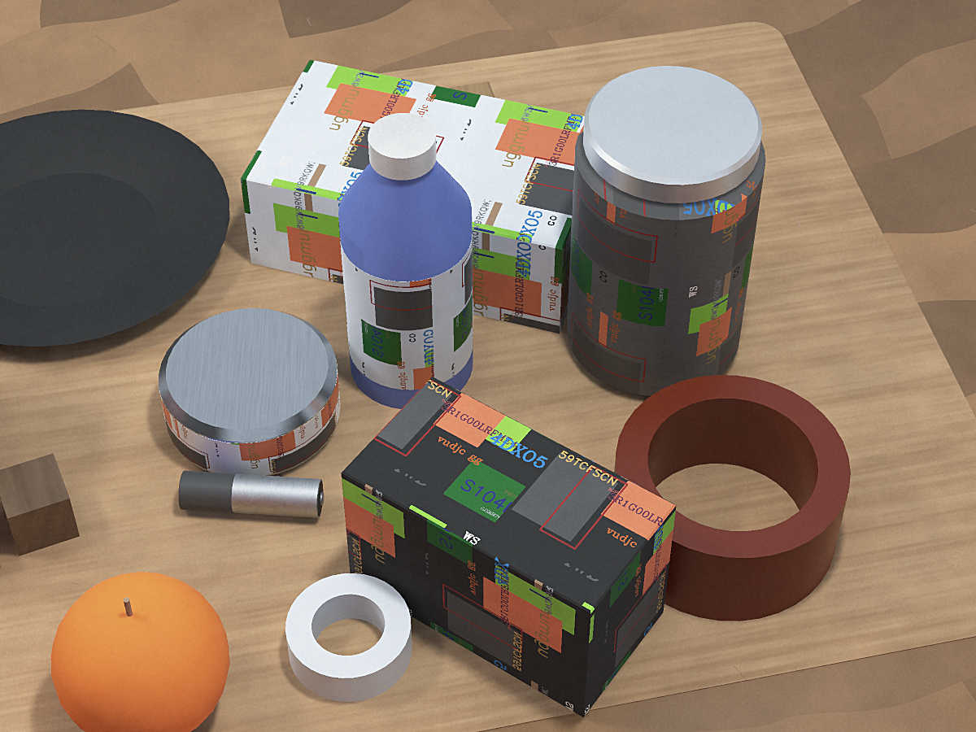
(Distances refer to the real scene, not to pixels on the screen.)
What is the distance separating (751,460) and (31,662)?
34.4cm

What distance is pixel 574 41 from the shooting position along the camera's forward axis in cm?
113.6

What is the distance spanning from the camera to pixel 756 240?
102.5 centimetres

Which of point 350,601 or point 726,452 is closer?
point 350,601

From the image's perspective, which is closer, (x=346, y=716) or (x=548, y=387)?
(x=346, y=716)

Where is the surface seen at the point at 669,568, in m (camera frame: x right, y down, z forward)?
(0.080, 0.089, 0.850)

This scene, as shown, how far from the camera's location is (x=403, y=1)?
116.1cm

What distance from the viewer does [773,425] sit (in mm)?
892

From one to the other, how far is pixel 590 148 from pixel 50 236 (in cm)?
31.9

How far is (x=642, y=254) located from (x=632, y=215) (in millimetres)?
24

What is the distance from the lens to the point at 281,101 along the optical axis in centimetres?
109.9

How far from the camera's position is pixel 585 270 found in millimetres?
910

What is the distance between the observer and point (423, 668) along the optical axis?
84.8cm

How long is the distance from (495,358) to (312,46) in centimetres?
26.7

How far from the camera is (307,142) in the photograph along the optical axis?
98.4cm

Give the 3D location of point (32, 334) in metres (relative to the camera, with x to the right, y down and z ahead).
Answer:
(-0.226, -0.016, 0.960)

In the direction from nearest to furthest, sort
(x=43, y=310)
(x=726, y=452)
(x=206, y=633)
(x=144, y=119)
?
(x=206, y=633) < (x=726, y=452) < (x=43, y=310) < (x=144, y=119)
